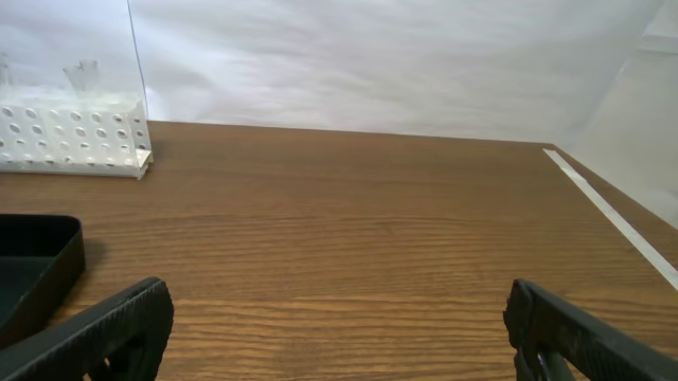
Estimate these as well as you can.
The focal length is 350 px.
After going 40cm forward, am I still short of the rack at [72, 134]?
nope

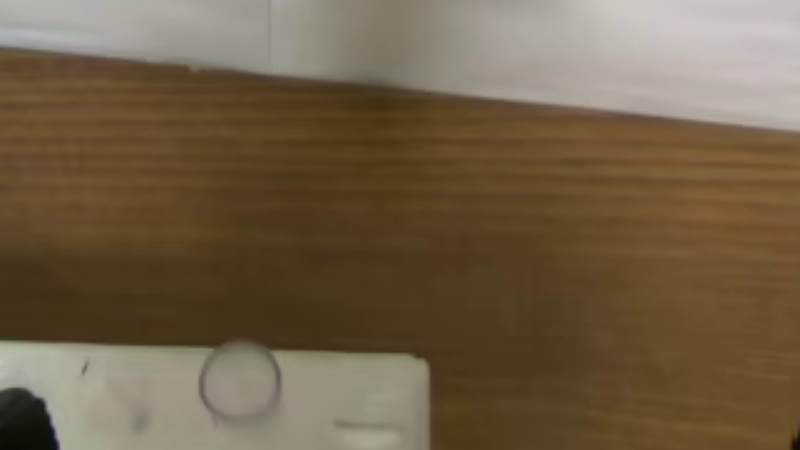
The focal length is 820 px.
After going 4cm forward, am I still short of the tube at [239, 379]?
yep

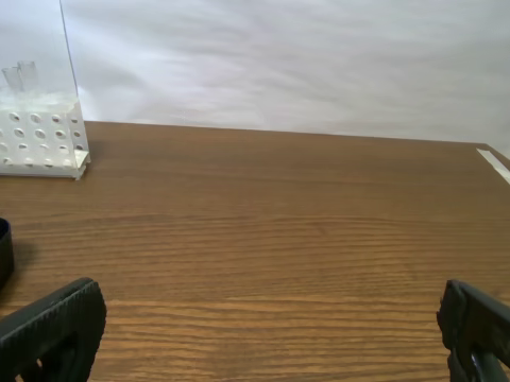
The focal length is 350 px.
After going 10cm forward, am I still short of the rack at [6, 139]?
yep

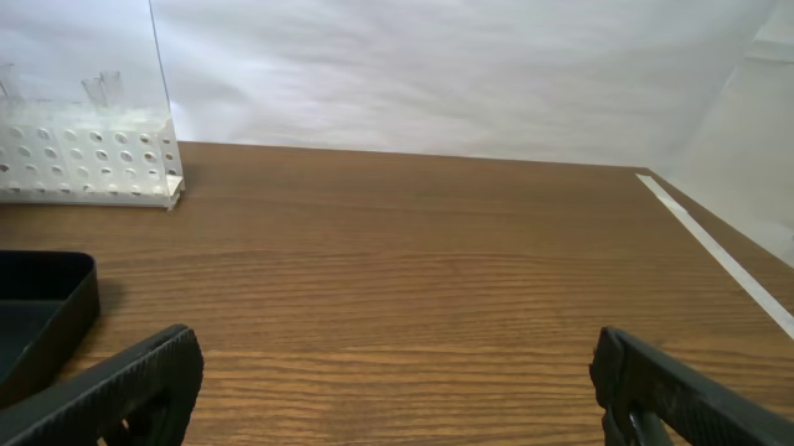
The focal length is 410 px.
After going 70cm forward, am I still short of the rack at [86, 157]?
nope

